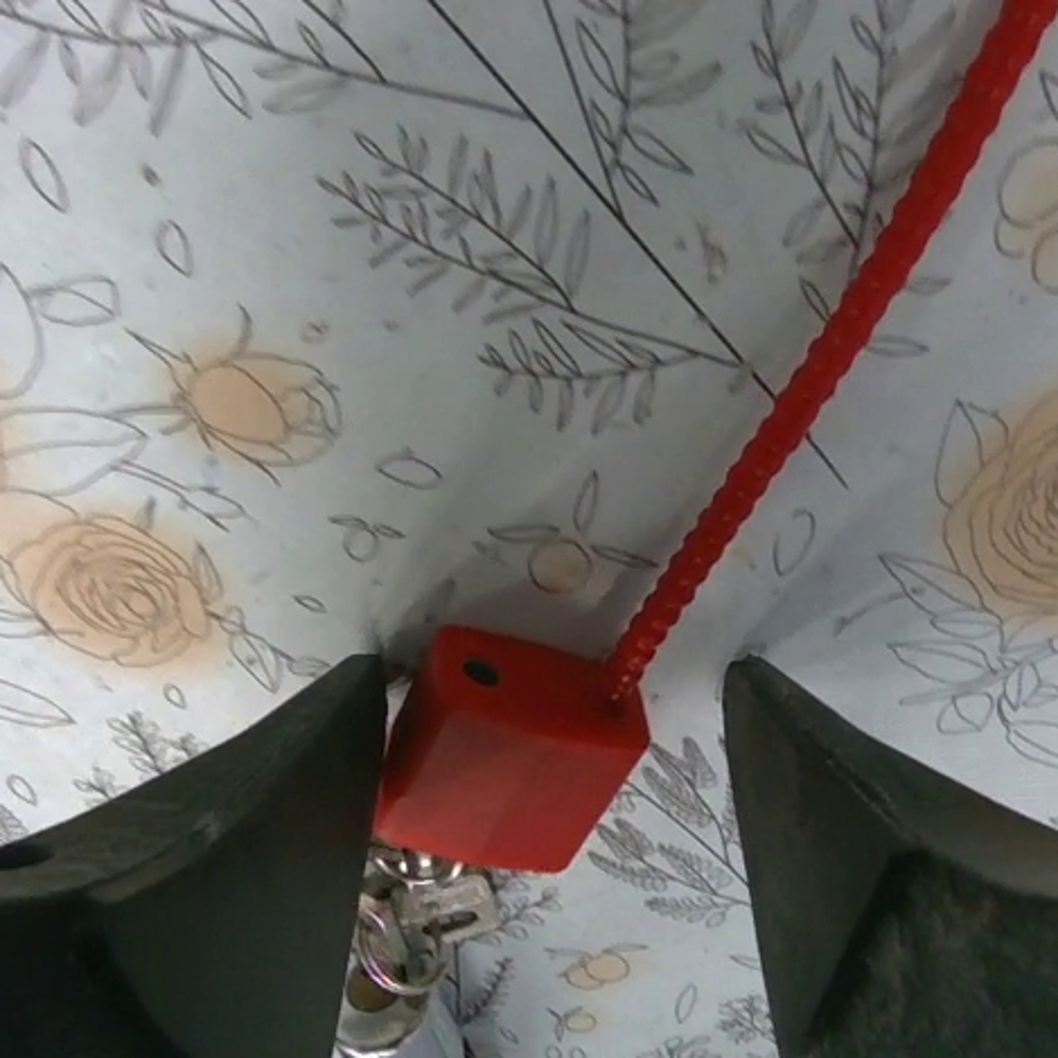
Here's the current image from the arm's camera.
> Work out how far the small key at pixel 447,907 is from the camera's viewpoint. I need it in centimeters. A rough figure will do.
18 centimeters
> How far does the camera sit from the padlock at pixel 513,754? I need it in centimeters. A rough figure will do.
14 centimeters
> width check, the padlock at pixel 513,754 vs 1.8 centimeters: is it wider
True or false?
true
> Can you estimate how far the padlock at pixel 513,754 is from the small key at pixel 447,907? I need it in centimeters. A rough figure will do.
6 centimeters
